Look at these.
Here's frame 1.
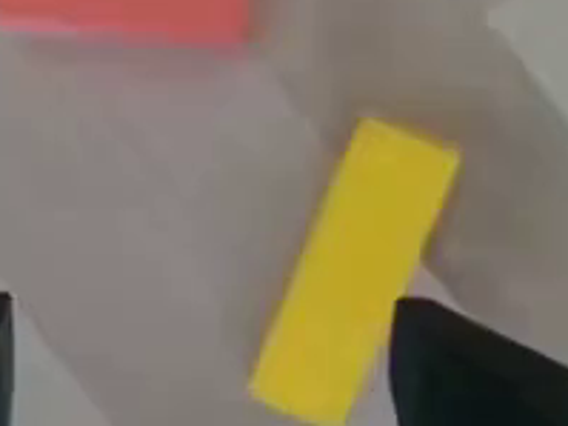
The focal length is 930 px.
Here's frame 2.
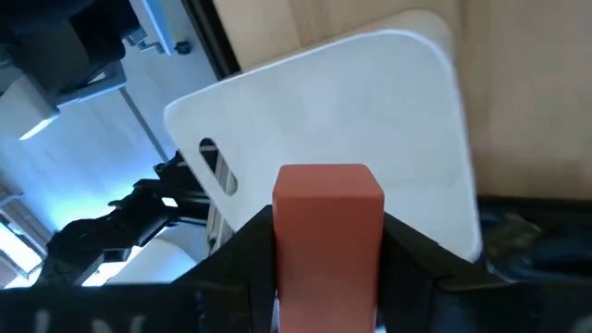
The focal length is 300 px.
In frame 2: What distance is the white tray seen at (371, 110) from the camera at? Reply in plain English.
Approximately 22.6 cm.

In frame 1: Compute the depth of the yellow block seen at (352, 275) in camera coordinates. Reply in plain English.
Roughly 23.2 cm.

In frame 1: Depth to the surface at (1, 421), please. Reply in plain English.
Somewhere near 9.4 cm.

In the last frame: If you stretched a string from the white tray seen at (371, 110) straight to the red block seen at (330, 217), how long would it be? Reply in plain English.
Straight line: 16.3 cm.

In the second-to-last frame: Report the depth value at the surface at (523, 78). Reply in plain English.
Maybe 23.5 cm.

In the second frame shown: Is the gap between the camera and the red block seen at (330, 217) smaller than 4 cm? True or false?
false

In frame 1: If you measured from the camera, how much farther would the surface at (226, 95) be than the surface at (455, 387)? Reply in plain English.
Roughly 14.7 cm farther from the camera.

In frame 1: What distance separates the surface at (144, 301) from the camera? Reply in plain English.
24.9 cm from the camera.

